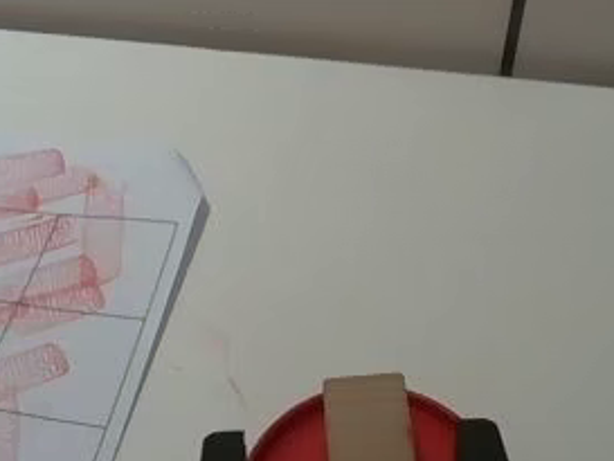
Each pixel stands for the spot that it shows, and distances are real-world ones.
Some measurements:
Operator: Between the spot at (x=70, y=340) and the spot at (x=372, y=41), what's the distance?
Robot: 16.4 cm
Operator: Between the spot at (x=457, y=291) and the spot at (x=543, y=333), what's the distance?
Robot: 2.7 cm
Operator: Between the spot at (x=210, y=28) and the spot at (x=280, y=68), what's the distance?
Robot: 5.0 cm
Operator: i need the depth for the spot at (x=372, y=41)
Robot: 33.6 cm
